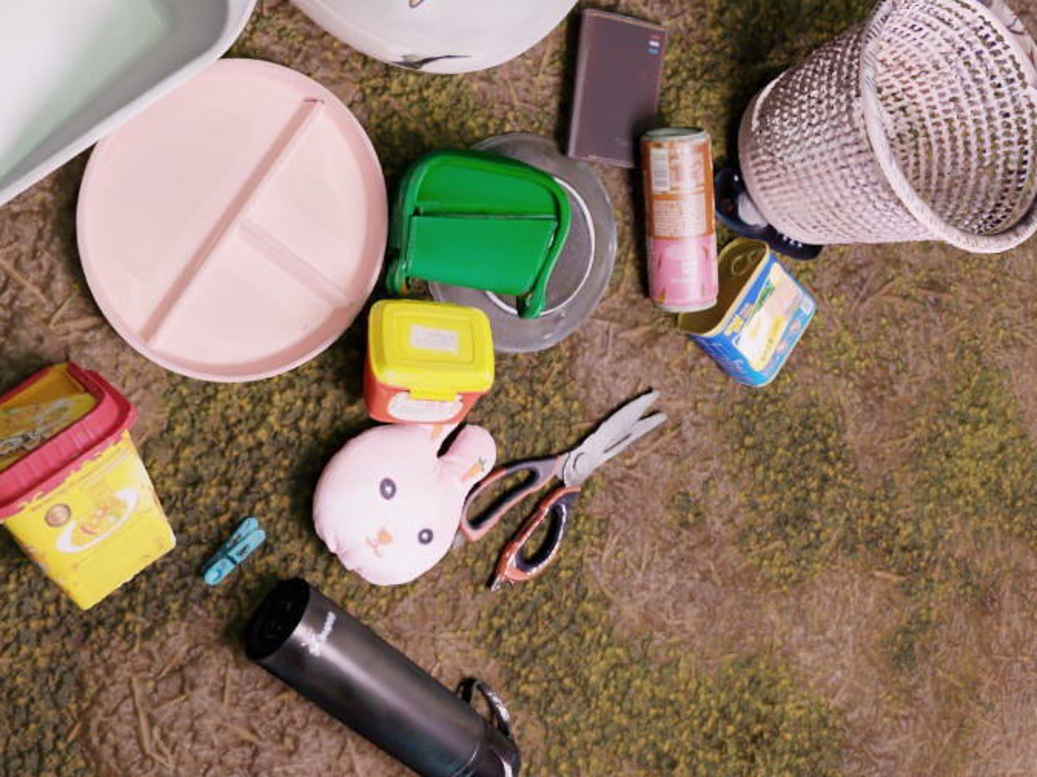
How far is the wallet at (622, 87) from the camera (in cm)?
116.1
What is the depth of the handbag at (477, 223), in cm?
106.5
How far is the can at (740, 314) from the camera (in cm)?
122.0
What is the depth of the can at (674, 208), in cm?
117.0
